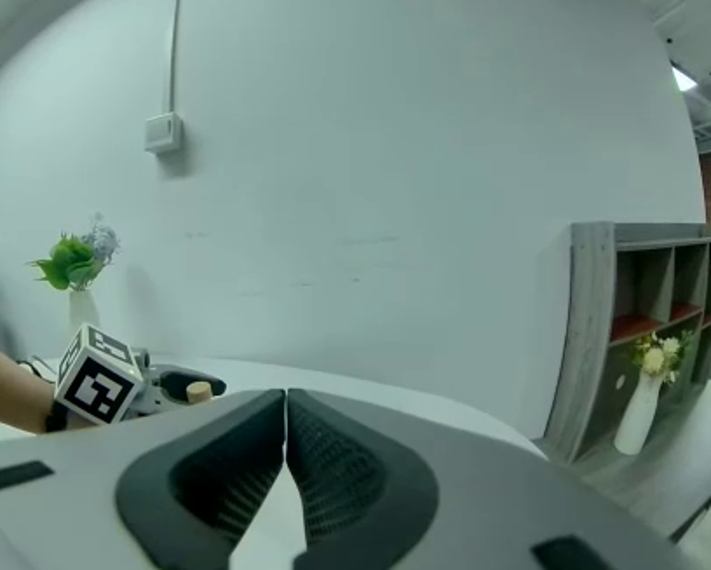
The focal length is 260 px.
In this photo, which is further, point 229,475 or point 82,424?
point 82,424

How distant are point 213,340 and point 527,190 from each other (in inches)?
33.41

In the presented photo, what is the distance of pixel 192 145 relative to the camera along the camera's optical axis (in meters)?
0.510

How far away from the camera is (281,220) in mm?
556

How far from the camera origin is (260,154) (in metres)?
0.529

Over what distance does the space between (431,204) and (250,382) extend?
54.2cm

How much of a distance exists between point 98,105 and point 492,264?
119.6 centimetres

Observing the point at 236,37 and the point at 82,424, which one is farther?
the point at 236,37

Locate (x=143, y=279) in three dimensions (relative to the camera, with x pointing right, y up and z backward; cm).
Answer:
(-54.9, 0.7, -55.0)

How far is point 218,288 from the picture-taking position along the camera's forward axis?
569 mm

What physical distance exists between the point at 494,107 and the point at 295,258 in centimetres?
60.5

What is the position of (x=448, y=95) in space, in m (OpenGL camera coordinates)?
(0.239, 0.436, -0.538)

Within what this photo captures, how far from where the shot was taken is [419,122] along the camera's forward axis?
54.4cm

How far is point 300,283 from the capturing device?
1.902 feet

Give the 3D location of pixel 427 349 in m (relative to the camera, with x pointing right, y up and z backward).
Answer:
(0.171, -0.150, -0.622)

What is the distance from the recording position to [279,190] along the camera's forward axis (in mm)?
545

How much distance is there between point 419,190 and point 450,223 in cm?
10.1

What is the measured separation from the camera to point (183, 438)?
0.060m

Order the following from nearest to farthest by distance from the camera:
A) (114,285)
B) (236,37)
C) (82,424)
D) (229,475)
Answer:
(229,475)
(82,424)
(236,37)
(114,285)

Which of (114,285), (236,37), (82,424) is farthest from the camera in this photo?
(114,285)

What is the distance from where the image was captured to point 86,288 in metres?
0.400

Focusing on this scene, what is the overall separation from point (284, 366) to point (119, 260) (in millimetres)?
543

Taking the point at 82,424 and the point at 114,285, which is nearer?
the point at 82,424
